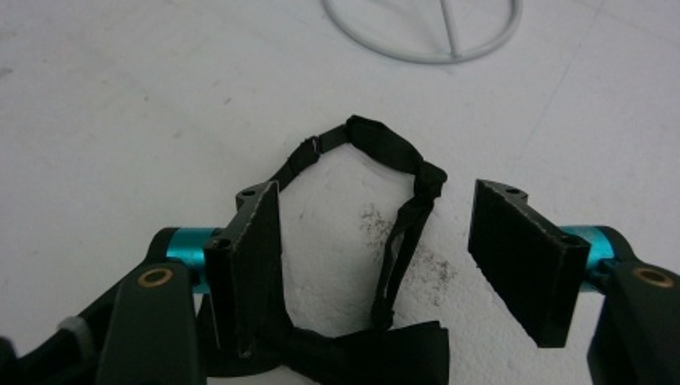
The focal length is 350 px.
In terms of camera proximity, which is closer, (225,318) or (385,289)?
(225,318)

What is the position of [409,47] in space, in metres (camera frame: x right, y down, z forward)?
(0.044, -0.091, 0.219)

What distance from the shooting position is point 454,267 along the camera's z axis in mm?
161

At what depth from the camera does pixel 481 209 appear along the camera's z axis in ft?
0.324

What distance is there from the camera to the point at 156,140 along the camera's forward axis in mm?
182

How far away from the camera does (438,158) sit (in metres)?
0.186

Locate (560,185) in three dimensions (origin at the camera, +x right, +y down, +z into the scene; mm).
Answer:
(116, -4, 182)

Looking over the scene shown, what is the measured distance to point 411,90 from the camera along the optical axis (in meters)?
0.205

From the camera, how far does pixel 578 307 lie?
15.6cm

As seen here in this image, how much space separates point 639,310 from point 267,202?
79 mm

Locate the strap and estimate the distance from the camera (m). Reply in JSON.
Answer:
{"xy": [401, 217], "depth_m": 0.164}

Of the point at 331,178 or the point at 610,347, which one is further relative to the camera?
the point at 331,178

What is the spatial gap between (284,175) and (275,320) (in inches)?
2.67

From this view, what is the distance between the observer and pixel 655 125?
0.202m

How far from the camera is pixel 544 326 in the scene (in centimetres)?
7.3

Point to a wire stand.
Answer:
[420, 31]

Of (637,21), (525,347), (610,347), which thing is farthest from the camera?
(637,21)

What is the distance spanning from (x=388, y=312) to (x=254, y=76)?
0.491ft

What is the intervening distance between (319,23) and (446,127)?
0.108m
